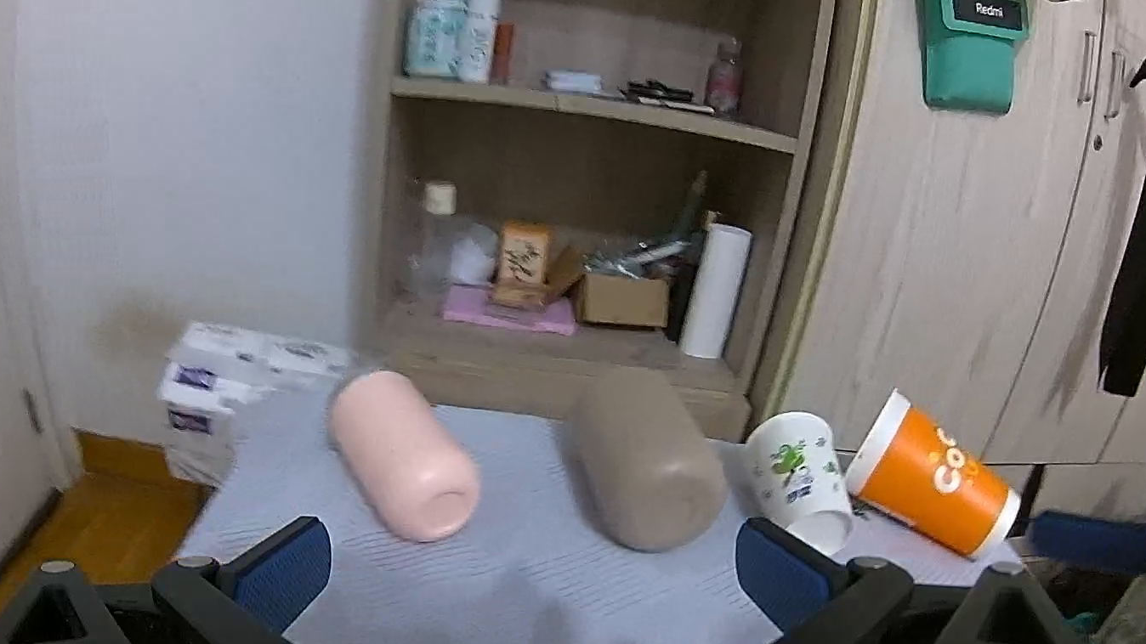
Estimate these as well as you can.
Is the width of the pink bottle under 9 centimetres? Answer: Yes.
Horizontally in the photo, is the path from the pink bottle to the orange paper cup to the right or to the left? Answer: Right.
